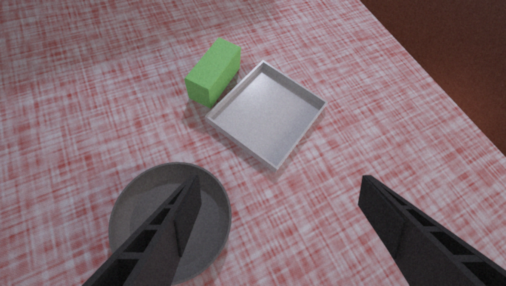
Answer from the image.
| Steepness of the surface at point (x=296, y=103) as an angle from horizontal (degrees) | 0 |
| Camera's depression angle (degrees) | 65 |
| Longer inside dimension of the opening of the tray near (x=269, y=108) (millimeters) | 127 |
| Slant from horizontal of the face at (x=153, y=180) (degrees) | 42 |
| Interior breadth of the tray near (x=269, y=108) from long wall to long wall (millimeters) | 114 |
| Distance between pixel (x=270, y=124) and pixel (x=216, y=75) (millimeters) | 99 |
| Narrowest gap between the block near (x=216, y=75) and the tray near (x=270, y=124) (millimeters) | 8 |
